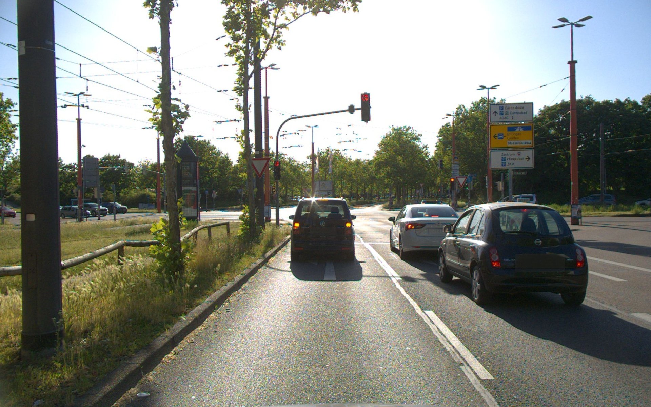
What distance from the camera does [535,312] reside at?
7678 mm

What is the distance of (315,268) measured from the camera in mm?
13161

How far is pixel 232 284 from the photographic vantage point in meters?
9.27

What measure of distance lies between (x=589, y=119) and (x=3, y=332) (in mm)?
75047

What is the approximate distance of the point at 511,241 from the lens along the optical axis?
26.8 feet

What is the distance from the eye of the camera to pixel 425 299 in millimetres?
8688

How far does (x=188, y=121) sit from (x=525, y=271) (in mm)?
6153

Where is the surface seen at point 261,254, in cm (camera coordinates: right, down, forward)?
(-181, 137, 1432)

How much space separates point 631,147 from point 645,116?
4640mm

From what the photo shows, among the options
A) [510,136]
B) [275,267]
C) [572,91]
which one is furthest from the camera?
[572,91]

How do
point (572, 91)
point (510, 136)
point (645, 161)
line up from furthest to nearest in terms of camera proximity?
1. point (645, 161)
2. point (572, 91)
3. point (510, 136)

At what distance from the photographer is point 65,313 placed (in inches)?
201

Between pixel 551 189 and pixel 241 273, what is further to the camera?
pixel 551 189

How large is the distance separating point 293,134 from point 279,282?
72.6 ft

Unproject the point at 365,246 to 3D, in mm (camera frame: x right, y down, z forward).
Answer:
(1204, 1532, 19072)

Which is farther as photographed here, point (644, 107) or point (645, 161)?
point (644, 107)

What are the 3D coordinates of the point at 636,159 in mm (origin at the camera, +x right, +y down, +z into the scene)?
(37129, -4658, 66515)

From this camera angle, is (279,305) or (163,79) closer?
(279,305)

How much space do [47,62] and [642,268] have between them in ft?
42.2

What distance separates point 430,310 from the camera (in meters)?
7.79

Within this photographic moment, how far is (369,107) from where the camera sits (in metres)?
23.0

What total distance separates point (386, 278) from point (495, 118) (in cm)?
1973

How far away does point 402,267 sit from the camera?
42.4ft
